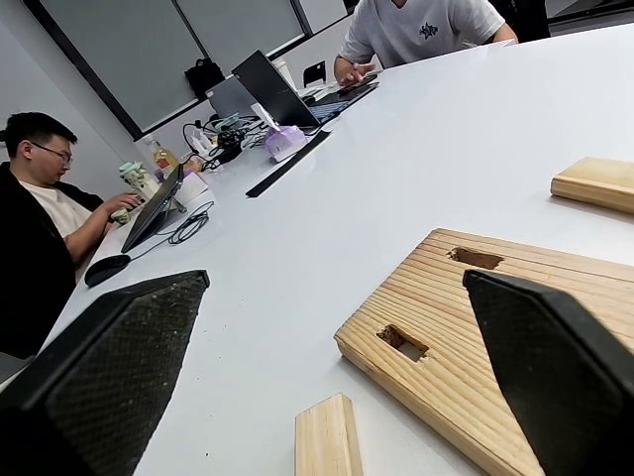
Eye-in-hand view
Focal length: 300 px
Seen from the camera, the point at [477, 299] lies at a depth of 8.8 centimetres.
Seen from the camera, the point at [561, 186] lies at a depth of 25.9 centimetres.
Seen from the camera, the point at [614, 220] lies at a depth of 22.4 centimetres.
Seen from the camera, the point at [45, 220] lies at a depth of 94.5 centimetres.
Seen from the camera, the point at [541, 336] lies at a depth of 6.2 centimetres.
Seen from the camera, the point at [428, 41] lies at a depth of 97.1 centimetres.
